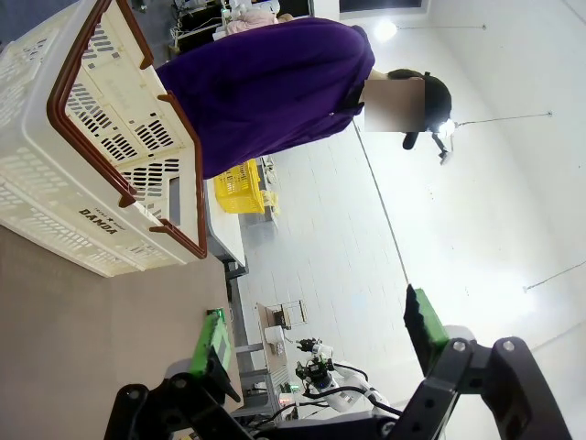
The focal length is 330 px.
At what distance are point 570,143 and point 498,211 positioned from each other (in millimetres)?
1523

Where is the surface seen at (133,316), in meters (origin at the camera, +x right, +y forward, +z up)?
(-0.327, 0.601, -0.183)

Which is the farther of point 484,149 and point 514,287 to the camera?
point 484,149

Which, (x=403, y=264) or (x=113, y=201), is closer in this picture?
(x=113, y=201)

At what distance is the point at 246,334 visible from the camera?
14.885 feet

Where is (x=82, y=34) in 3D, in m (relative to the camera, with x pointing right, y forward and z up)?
(-0.209, 0.241, 0.189)

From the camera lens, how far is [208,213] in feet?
4.427

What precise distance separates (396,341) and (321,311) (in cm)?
110.2

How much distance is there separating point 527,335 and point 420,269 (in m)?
1.894

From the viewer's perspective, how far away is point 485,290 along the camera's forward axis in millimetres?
3981

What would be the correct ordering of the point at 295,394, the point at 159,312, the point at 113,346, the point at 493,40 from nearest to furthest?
the point at 113,346 → the point at 159,312 → the point at 295,394 → the point at 493,40

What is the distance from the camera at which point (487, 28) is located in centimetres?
421.4

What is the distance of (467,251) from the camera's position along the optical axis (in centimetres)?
419.4

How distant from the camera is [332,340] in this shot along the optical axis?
4260 millimetres

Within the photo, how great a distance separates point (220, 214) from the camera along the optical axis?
151.8 centimetres

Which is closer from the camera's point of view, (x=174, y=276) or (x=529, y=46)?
(x=174, y=276)

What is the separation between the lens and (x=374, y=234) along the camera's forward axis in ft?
15.005

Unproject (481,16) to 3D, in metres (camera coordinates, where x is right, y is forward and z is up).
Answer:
(3.190, 4.241, 3.590)

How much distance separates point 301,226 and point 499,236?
2910 mm

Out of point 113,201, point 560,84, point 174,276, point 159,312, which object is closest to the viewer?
point 113,201

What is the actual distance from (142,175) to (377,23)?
21.375 ft

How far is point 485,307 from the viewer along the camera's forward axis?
391.4 cm

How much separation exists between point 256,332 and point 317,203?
2.063 meters
